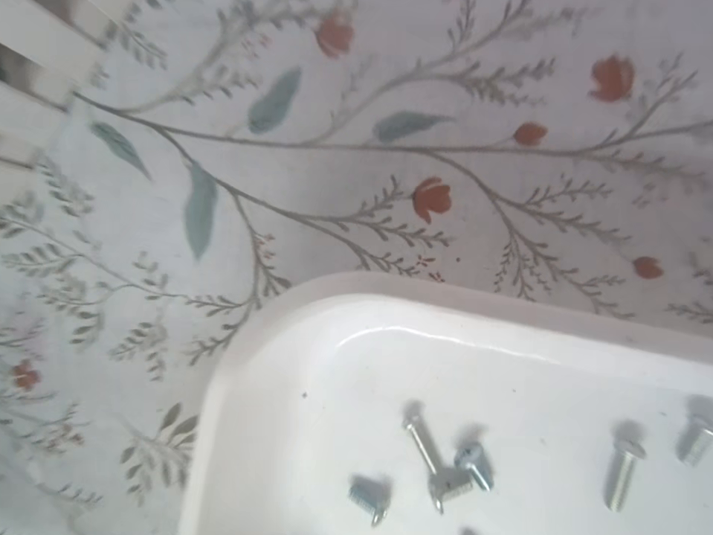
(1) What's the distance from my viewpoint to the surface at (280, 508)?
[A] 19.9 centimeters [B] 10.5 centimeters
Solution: [A] 19.9 centimeters
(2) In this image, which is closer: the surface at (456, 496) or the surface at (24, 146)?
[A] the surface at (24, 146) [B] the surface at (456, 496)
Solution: [B] the surface at (456, 496)
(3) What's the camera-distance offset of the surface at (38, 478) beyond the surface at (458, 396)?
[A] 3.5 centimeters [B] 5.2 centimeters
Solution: [A] 3.5 centimeters
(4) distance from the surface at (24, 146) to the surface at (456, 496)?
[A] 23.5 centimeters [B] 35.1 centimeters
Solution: [A] 23.5 centimeters
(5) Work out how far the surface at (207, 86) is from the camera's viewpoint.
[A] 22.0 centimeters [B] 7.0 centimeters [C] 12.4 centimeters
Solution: [A] 22.0 centimeters
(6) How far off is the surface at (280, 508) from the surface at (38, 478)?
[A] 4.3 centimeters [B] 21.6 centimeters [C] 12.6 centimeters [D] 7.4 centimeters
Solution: [C] 12.6 centimeters
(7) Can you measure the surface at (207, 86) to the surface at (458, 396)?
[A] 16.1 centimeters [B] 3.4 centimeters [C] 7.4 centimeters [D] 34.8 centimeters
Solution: [A] 16.1 centimeters
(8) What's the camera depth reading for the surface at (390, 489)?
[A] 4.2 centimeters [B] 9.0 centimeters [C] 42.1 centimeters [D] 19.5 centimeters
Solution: [D] 19.5 centimeters
